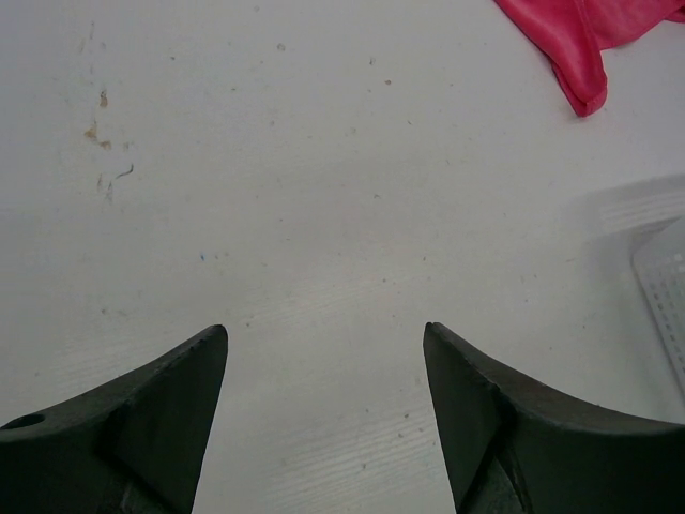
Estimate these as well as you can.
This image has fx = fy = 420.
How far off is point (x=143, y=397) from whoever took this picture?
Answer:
Point (x=143, y=397) sits about 85 millimeters away.
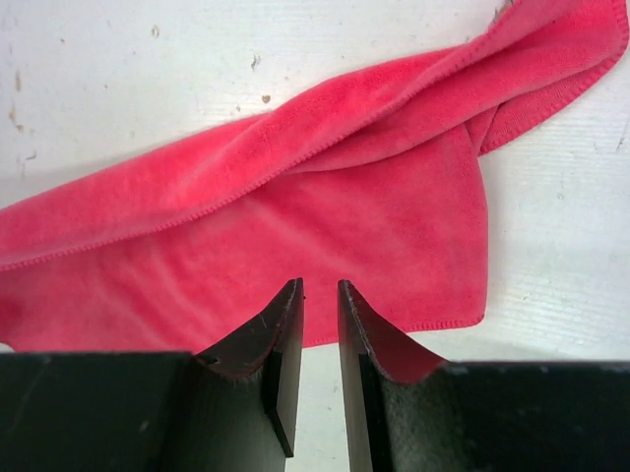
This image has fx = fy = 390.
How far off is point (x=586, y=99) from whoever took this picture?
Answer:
Point (x=586, y=99) sits about 220 millimeters away.
